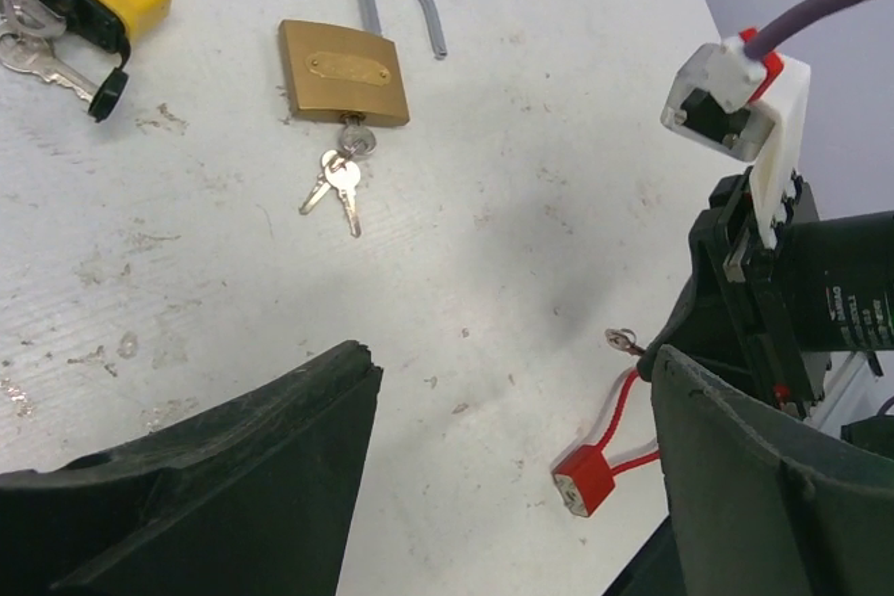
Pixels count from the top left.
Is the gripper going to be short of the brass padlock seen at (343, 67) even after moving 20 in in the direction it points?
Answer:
no
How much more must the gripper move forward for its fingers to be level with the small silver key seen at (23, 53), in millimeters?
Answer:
142
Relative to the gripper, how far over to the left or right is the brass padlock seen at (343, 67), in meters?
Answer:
left 0.099
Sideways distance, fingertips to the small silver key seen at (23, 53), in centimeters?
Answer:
left 20.5
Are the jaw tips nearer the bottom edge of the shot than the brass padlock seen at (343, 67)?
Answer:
yes
